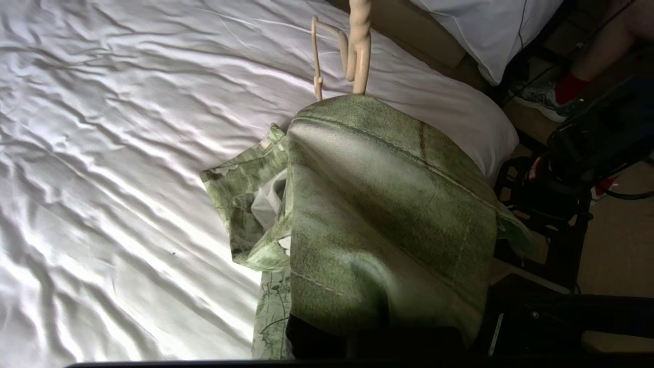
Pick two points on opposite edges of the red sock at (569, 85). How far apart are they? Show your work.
True span ~ 11.7 cm
Opposite edges: (556, 100), (577, 78)
Span in the image = sqrt((577 - 556)**2 + (100 - 78)**2) = 30 px
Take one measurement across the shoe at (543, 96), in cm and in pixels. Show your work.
True span ~ 11.4 cm
Opposite edges: (537, 108), (550, 83)
Span in the image = sqrt((550 - 537)**2 + (108 - 83)**2) = 28 px
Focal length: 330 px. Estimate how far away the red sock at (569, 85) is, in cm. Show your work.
Distance from the camera = focal length * true span / span in the image = 330 * 11.7 / 30 = 128.7 cm
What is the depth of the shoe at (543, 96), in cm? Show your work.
Distance from the camera = focal length * true span / span in the image = 330 * 11.4 / 28 = 134.4 cm
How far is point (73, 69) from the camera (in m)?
0.557
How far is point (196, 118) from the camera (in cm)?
54.7
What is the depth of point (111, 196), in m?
0.480
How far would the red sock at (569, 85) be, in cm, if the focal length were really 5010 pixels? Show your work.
Distance from the camera = focal length * true span / span in the image = 5010 * 11.7 / 30 = 1953.9 cm
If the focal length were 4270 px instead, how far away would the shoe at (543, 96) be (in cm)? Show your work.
Distance from the camera = focal length * true span / span in the image = 4270 * 11.4 / 28 = 1738.5 cm
